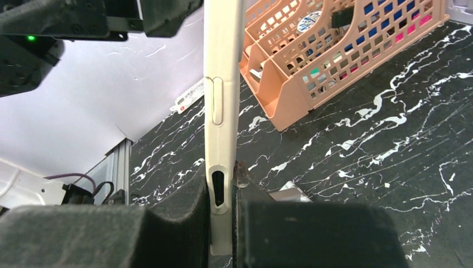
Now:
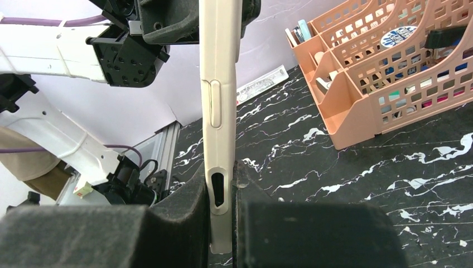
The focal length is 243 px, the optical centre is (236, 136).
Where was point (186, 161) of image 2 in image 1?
[142, 176]
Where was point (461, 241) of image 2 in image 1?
[385, 184]
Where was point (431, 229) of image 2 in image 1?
[363, 180]
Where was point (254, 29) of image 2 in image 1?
[186, 33]
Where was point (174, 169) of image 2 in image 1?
[131, 186]
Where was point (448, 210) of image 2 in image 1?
[373, 161]
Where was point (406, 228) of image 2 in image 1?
[345, 185]
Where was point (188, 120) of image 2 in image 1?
[138, 135]
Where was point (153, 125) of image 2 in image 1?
[100, 147]
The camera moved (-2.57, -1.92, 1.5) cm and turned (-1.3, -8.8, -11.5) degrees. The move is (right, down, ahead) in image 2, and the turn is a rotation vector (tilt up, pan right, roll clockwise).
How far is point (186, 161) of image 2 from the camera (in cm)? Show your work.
Match in image 1: (142, 176)
Lens distortion: small
Corrected for the turn = (142, 176) rotated by (1.3, 8.8, 11.5) degrees = (178, 154)
Disparity in x = 178 - 186 = -8 px, too small to triangulate
Estimated depth: about 62.7 cm
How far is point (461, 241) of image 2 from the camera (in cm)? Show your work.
Match in image 1: (385, 184)
Lens distortion: small
Corrected for the turn = (385, 184) rotated by (1.3, 8.8, 11.5) degrees = (427, 219)
Disparity in x = 427 - 461 = -34 px
Pixels from centre = 427 - 236 = 191 px
Depth = (focal length * move right - pixels from centre * move ahead) / disparity = (243 * (-2.57) - 191 * 1.5) / (-34) = (-624.51 - 286.5) / (-34) = -911.01 / (-34) = 26.8 cm
